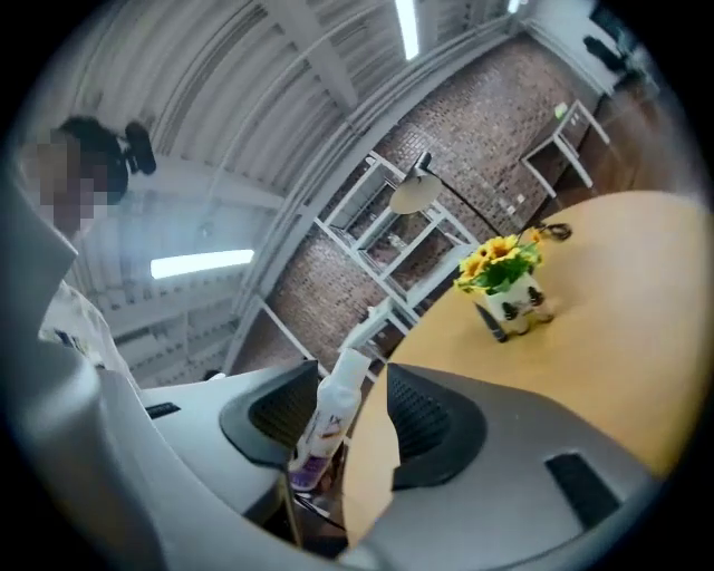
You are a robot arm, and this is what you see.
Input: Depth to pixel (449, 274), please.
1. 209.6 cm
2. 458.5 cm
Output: 1
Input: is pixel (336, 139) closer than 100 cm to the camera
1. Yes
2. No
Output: 2
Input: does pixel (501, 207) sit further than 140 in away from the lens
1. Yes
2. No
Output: 2
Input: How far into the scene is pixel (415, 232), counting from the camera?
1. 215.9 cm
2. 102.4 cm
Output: 1
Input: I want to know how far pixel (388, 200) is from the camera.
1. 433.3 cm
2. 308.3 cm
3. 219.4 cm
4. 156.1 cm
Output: 3
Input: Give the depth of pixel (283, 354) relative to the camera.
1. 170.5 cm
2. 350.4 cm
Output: 2
